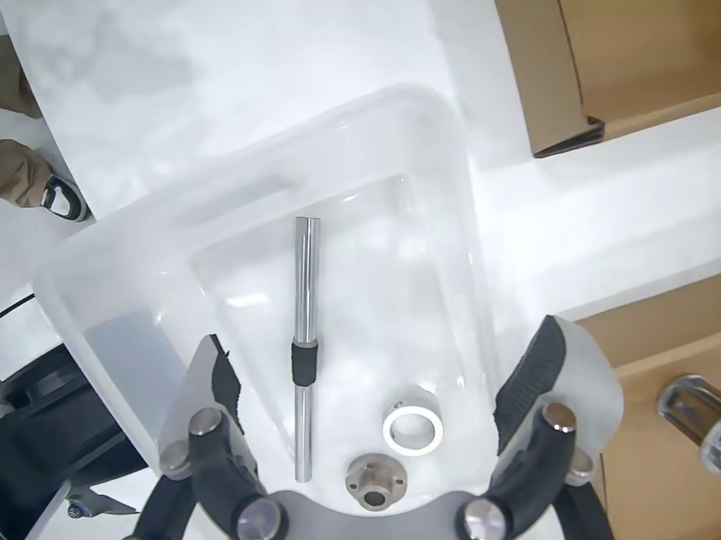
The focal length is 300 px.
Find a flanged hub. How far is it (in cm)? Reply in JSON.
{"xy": [374, 482], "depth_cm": 25.5}
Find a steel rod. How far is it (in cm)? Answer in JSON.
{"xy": [304, 286], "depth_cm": 22.5}
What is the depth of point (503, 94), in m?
0.175
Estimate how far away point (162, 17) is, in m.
0.171
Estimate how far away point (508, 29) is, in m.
0.151
